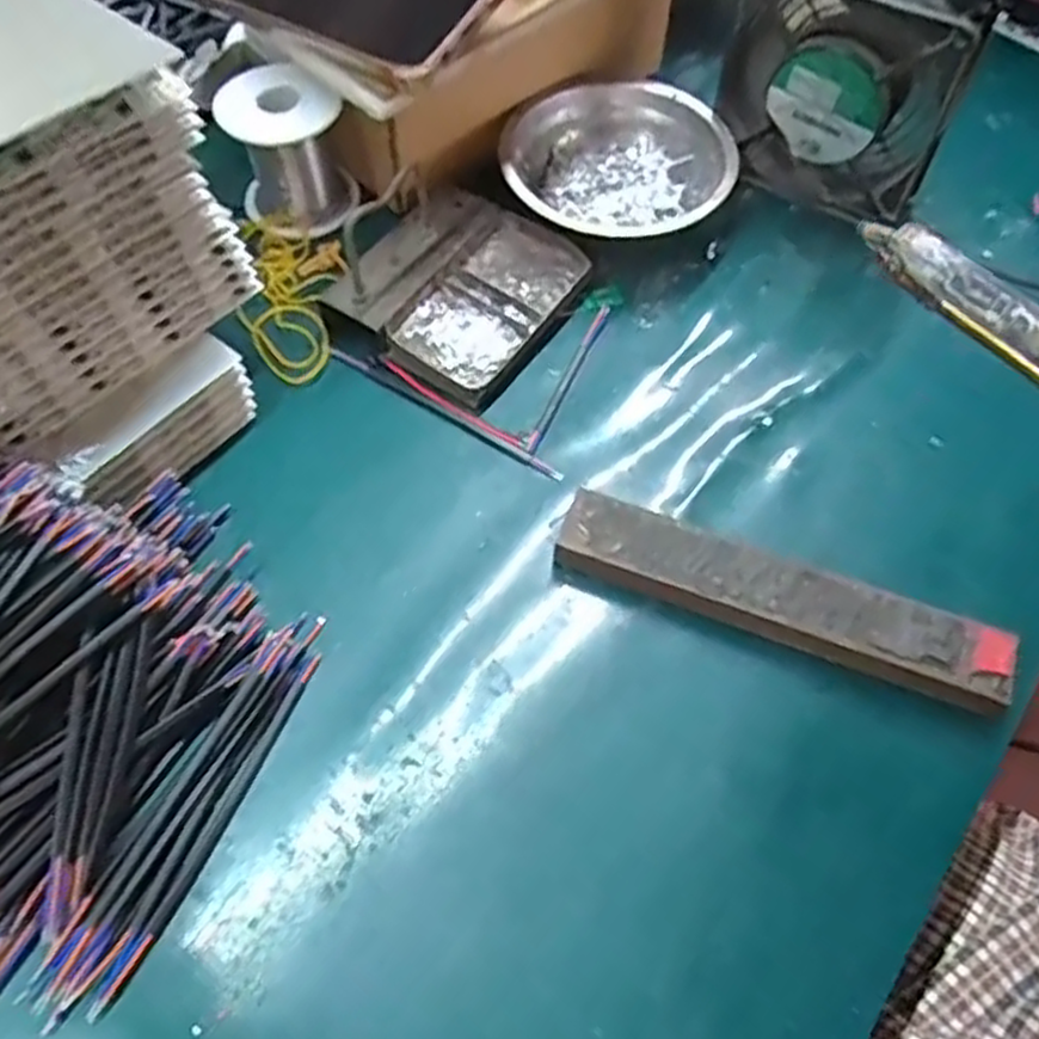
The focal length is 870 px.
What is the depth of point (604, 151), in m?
0.483
